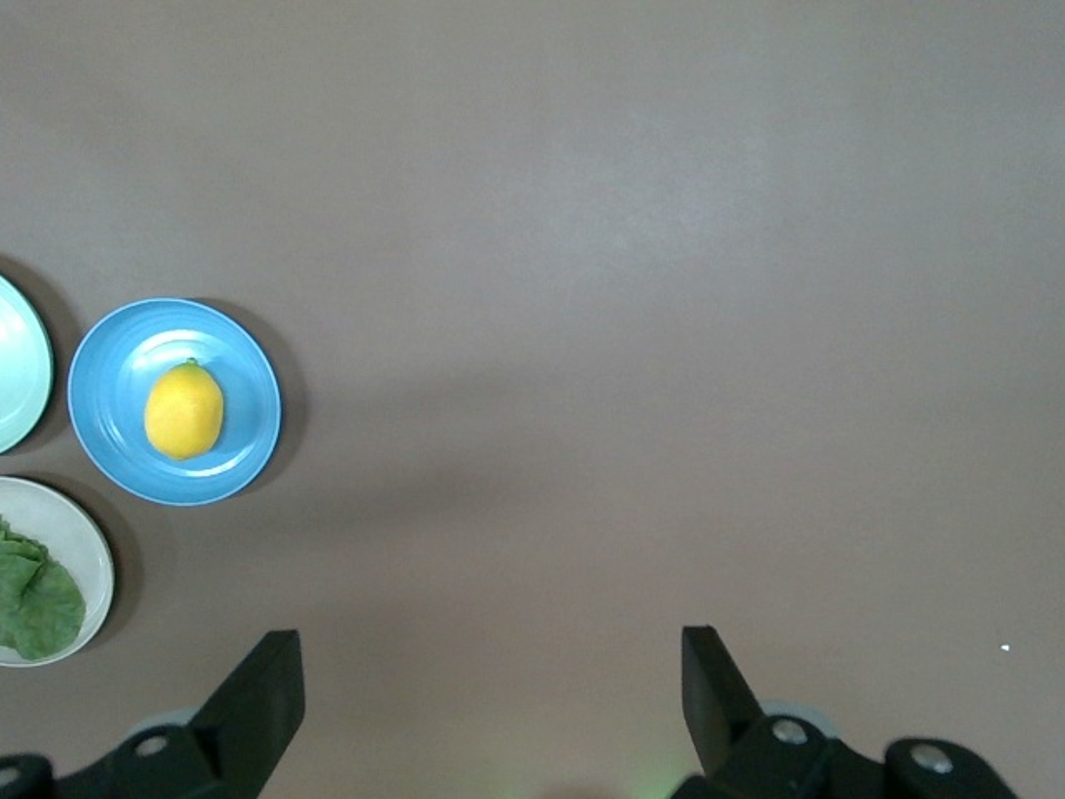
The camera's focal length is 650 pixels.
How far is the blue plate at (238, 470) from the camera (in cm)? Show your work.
Real span: about 19.5 cm
Opposite edges: (69, 401), (282, 401)
Span in pixels = 282 - 69 = 213 px
Distance = focal length * real span / span in pixels = 650 * 19.5 / 213 = 59.5 cm
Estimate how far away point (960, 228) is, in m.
0.594
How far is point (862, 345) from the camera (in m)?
0.613
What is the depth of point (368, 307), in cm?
60.6
